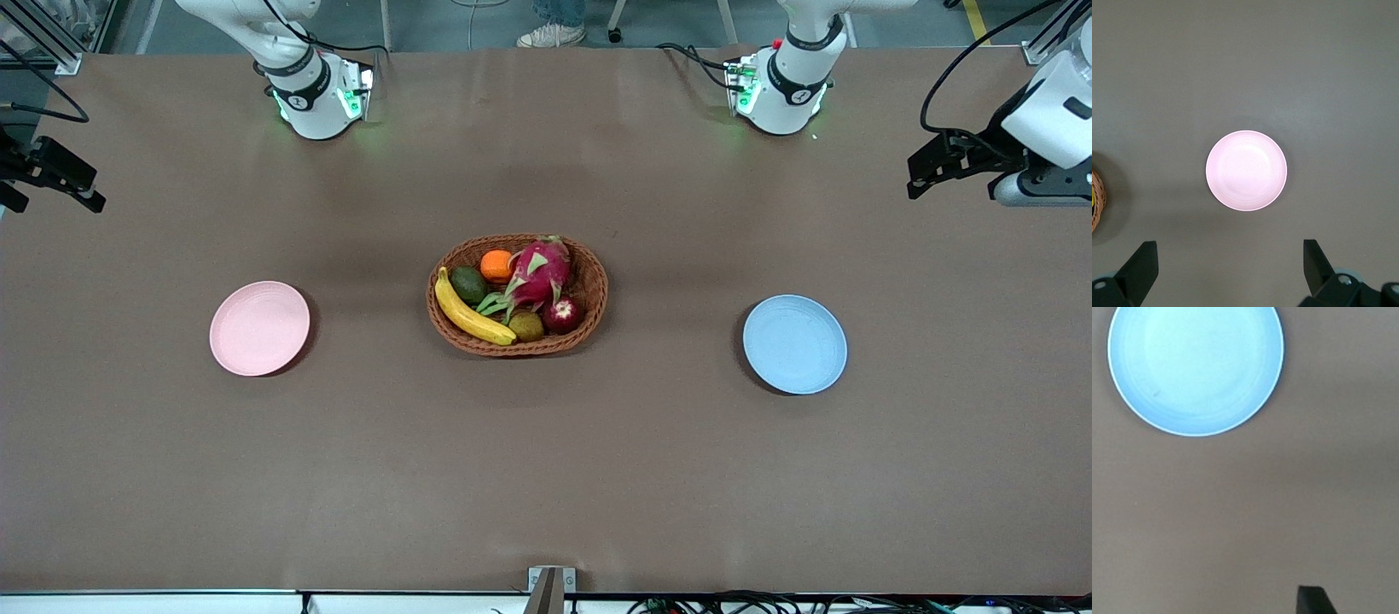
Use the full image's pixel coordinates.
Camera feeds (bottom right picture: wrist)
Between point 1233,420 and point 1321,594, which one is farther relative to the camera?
point 1233,420

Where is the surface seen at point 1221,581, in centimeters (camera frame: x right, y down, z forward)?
(-3.3, 15.6, 67.6)

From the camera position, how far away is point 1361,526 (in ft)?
2.200

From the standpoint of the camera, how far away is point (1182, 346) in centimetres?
58.6

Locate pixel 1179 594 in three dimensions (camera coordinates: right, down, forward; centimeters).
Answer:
(-8.8, 17.5, 67.6)

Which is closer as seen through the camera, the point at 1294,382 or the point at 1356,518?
the point at 1294,382

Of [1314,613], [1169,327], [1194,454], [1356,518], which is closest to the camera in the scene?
[1314,613]

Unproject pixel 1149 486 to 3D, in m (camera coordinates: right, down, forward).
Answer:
(-0.121, 0.033, 0.633)

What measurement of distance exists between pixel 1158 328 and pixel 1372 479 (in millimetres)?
317

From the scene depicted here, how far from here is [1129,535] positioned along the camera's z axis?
649 mm

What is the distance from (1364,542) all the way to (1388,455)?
0.378ft

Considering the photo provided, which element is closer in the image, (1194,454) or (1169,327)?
(1169,327)

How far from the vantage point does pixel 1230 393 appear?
1.978ft

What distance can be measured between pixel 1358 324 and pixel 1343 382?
0.227 ft

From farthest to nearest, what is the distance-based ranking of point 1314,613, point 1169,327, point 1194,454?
1. point 1194,454
2. point 1169,327
3. point 1314,613

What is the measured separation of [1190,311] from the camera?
577 mm

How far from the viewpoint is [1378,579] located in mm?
692

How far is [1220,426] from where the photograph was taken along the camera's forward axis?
0.602m

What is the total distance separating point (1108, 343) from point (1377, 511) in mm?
388

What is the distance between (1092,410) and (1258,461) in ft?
0.697

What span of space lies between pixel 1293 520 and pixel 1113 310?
339mm

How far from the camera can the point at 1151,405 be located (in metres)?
0.597

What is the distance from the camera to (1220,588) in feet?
2.224
